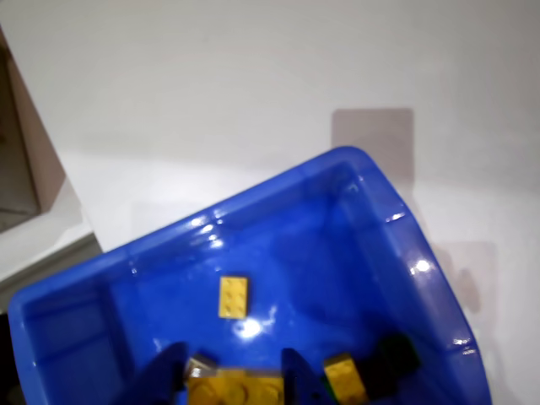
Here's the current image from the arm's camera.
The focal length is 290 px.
Q1. For this photo, is pixel <294, 92> or the blue bin at <396, 219> closer to the camera? Tell me briefly.
A1. Closer: the blue bin at <396, 219>

Q2. How far is pixel <245, 243> from where the picture was taken? Answer in a sentence.
A2. The camera is 199 millimetres from pixel <245, 243>.

Q3. does pixel <475, 358> exceed 55 millimetres in distance from the camera
A3. yep

Q4. how far between the blue bin at <396, 219> and pixel <294, 92>
Tell me briefly.
A4. Just about 122 millimetres.

Q5. what is distance between pixel <475, 358> and pixel <245, 243>
Tell me briefly.
A5. Looks like 133 millimetres.

Q6. distance camera pixel <499, 158>
Tell me briefly.
A6. Roughly 179 millimetres.

Q7. Please report the distance between the lens and pixel <479, 132>. Tell me briefly.
A7. Estimated at 182 millimetres.

Q8. What distance is pixel <302, 238> from the camera at? Answer in a sentence.
A8. I'd estimate 193 millimetres.

